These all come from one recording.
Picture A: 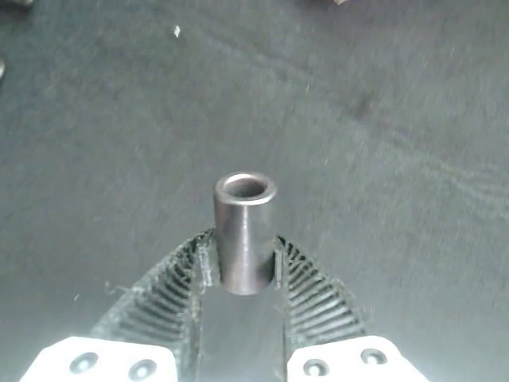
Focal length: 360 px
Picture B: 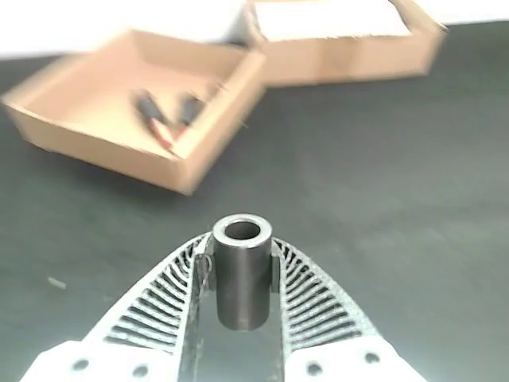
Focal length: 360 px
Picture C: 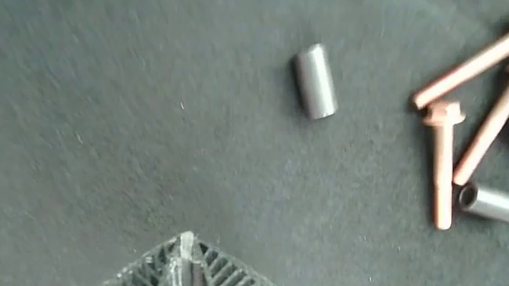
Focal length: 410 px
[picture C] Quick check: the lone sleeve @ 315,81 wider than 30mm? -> Nope
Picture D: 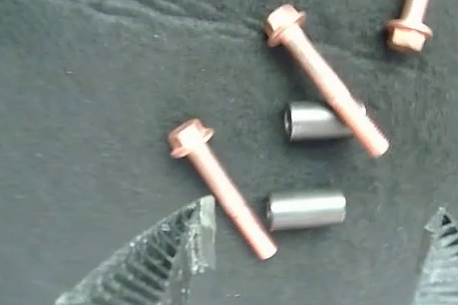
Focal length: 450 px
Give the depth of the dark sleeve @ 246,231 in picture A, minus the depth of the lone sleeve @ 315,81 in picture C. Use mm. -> -111
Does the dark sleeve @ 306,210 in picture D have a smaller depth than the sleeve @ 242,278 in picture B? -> Nope
